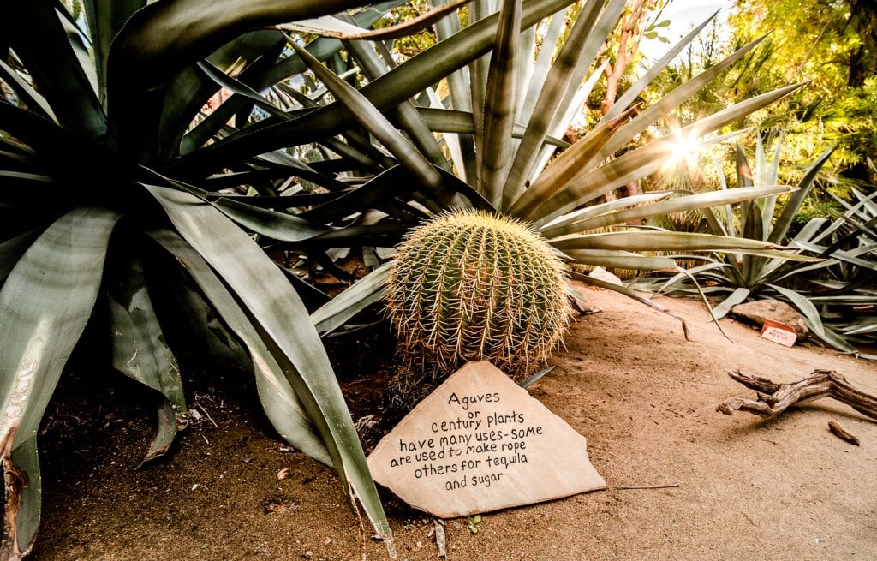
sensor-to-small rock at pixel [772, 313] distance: 225.3 cm.
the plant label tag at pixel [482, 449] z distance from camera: 87.2 cm.
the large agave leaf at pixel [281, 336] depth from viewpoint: 65.0 cm.
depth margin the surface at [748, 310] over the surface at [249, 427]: 138.3 cm.
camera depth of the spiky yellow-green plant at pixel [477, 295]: 91.3 cm.
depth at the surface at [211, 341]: 92.7 cm.
